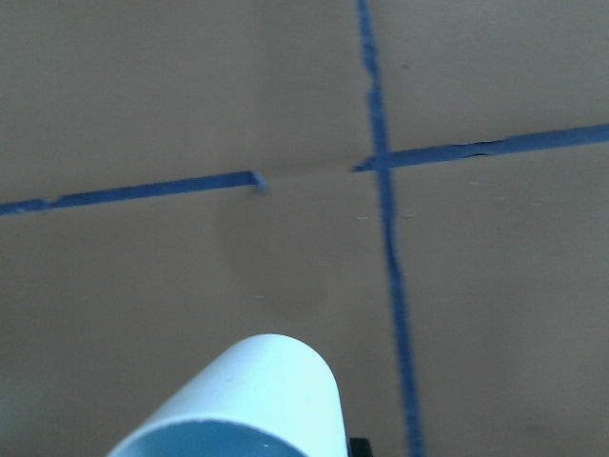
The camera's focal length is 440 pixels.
(1) For this image, determine the depth of the spot at pixel x=49, y=95. No need to be exact.
Solution: Around 35 cm.
(2) Find the depth of the spot at pixel x=458, y=307. No need to be exact.
Solution: 27 cm or so.
(3) How far into the scene is the spot at pixel x=417, y=305, counting from the camera? No need to be exact.
Solution: Roughly 28 cm.
